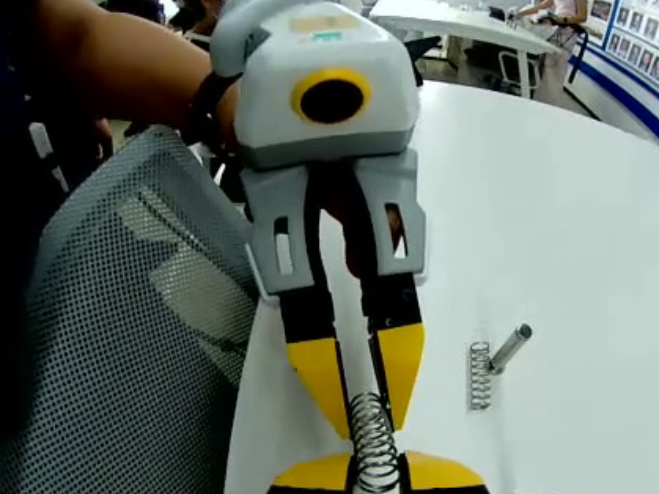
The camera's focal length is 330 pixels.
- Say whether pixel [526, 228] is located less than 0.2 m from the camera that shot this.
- Nope
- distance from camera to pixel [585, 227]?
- Looks like 32.2 cm.
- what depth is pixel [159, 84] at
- Close to 22.3 cm.
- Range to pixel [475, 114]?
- The camera is 52.7 cm from pixel [475, 114].
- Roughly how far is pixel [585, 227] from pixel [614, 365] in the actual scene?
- Around 19.0 cm.
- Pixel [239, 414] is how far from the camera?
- About 21.3 cm from the camera.
